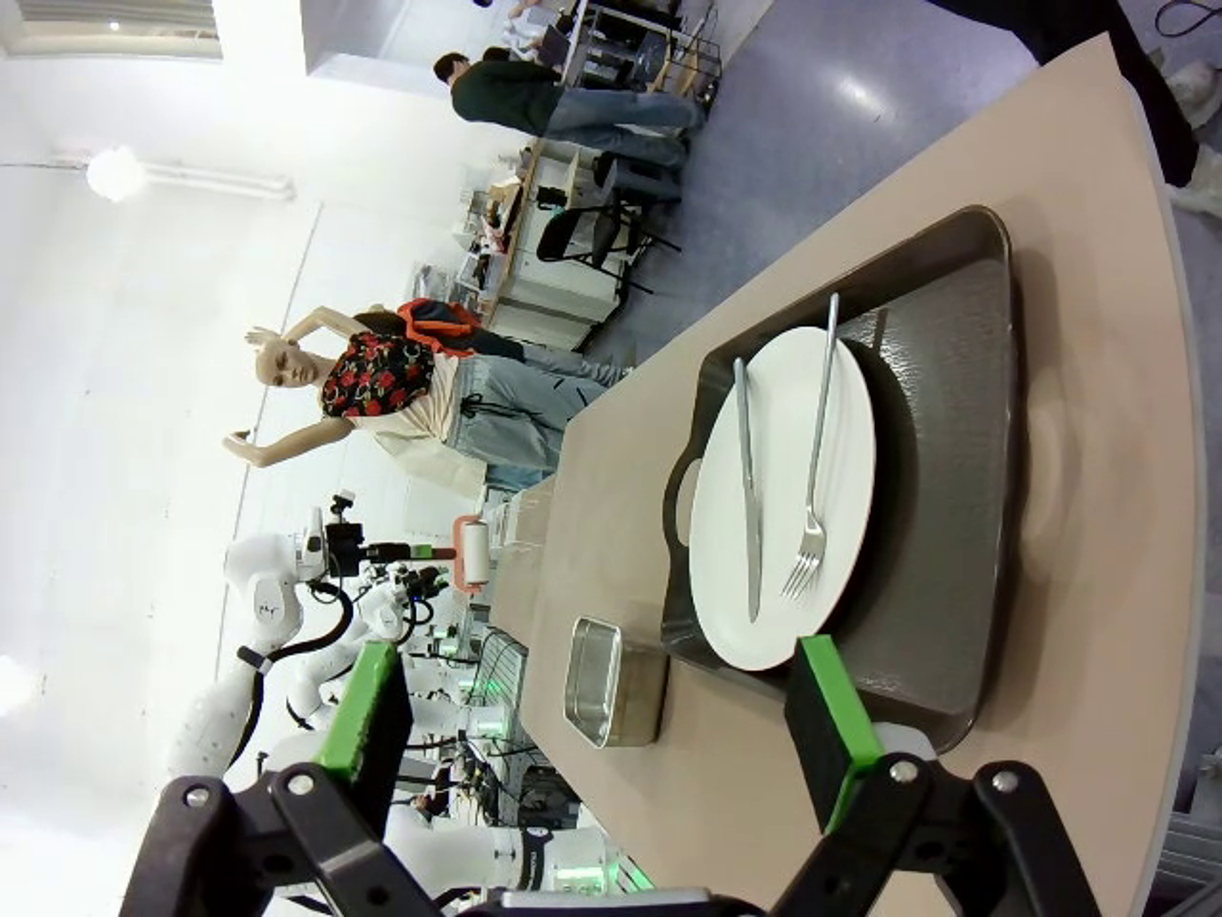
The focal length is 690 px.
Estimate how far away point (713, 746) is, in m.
0.547
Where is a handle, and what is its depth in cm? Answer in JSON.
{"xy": [833, 310], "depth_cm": 44.3}
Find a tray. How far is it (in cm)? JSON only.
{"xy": [930, 306], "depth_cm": 38.9}
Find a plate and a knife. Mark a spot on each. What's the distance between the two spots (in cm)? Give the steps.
Plate: pixel (787, 371), depth: about 52.1 cm
Knife: pixel (739, 367), depth: about 57.8 cm
Gap across the image: about 2.9 cm
Depth gap = 57.8 - 52.1 = 5.7 cm
Straight-line distance = sqrt(gap across the image^2 + depth gap^2) = sqrt(2.9^2 + 5.7^2) = 6.4 cm
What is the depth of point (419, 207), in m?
4.216
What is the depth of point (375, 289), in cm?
414.7
